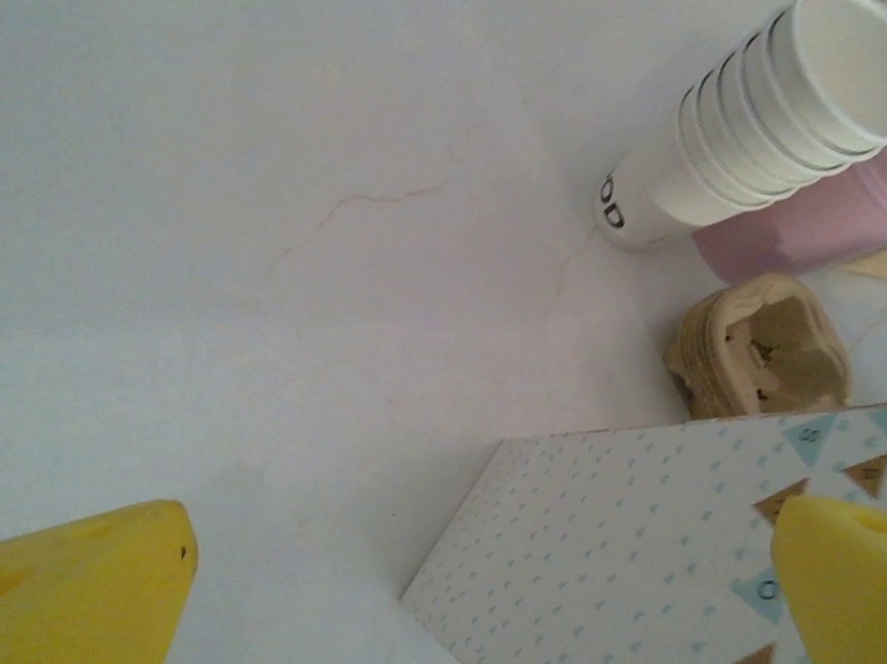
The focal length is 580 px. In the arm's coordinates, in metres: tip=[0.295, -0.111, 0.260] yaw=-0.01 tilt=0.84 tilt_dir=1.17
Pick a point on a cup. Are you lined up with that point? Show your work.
Cup: pixel (847, 73)
Where the gripper would land if lowered straight down: (307, 512)
Gap right in the image ≈ 0.217 m
Gap up in the image ≈ 0.198 m
Image right, in the arm's axes = (cos(yaw), sin(yaw)) = (cos(-0.01), sin(-0.01)) = (1.000, -0.010)
Image up, in the arm's axes = (-sin(yaw), cos(yaw)) = (0.010, 1.000)
Move = gap right × image right + gap up × image up = 0.217 × (1.000, -0.010) + 0.198 × (0.010, 1.000) = (0.219, 0.196) m
New position = tip + move = (0.295, -0.111) + (0.219, 0.196) = (0.514, 0.085) m
Distance to move = √(0.219² + 0.196²) = 0.294 m
Lined up (within 0.02 m)? 0.294 ≥ 0.02, so no
